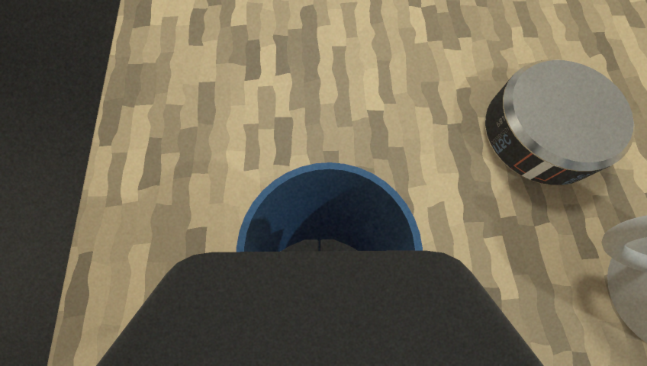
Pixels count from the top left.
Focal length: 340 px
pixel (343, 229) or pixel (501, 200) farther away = pixel (501, 200)
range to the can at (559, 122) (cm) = 21.6
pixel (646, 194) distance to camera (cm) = 23.7
